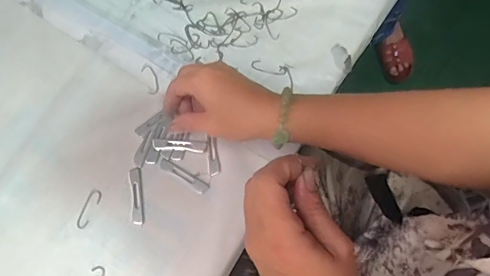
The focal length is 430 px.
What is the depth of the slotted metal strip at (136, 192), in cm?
43.9
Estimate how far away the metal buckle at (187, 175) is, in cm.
44.3
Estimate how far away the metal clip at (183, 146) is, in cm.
45.3
